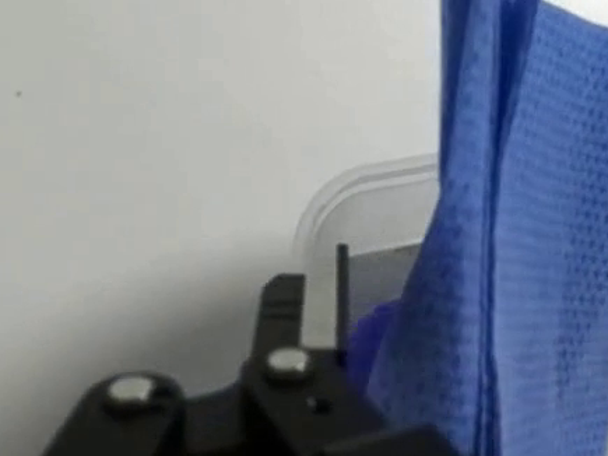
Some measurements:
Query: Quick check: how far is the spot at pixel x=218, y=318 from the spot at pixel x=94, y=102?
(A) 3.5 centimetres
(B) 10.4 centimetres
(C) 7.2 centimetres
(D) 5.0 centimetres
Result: C
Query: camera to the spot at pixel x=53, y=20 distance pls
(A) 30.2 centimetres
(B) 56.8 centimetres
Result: A
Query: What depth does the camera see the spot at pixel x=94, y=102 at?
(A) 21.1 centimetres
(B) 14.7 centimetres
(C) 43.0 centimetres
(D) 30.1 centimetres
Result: D
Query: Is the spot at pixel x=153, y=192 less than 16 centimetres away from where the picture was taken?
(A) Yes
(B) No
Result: B
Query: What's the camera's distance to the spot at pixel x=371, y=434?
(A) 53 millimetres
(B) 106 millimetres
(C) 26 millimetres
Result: B
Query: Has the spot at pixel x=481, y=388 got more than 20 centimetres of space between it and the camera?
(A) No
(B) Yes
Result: A
